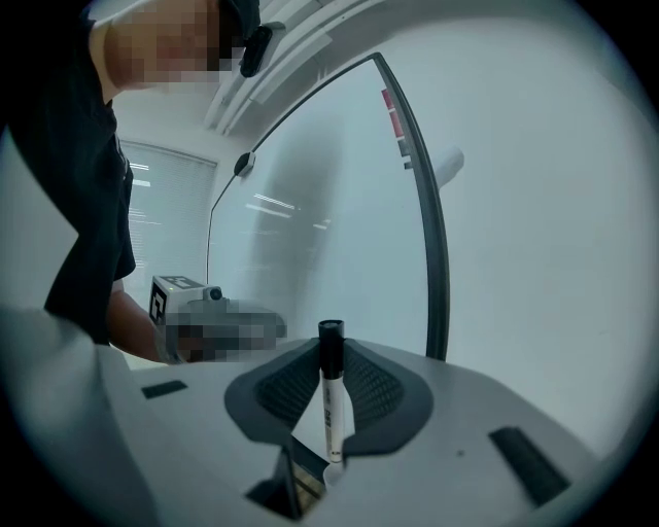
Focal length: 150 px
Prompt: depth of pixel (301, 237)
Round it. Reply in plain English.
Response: The range from the camera to pixel (301, 237) is 27 centimeters.

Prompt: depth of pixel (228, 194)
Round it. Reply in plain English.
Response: The range from the camera to pixel (228, 194) is 64 centimeters.

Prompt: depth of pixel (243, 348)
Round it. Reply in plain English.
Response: The range from the camera to pixel (243, 348) is 13 centimeters.

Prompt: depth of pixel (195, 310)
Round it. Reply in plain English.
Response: The range from the camera to pixel (195, 310) is 15 centimeters.

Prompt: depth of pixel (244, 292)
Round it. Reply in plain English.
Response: The range from the camera to pixel (244, 292) is 44 centimeters.

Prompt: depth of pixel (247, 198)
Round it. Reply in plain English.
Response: The range from the camera to pixel (247, 198) is 45 centimeters.

